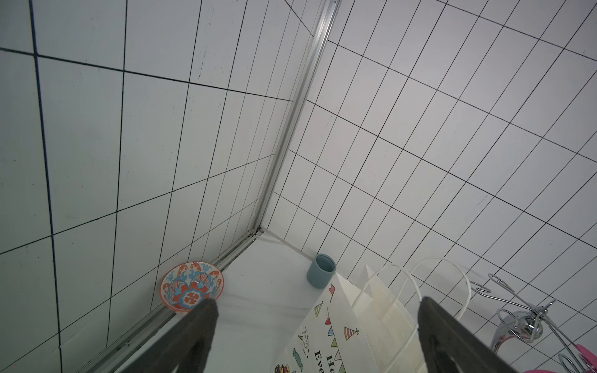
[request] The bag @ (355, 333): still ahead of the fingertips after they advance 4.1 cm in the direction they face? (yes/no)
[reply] Yes.
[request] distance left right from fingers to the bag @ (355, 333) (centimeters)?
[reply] right by 5.8
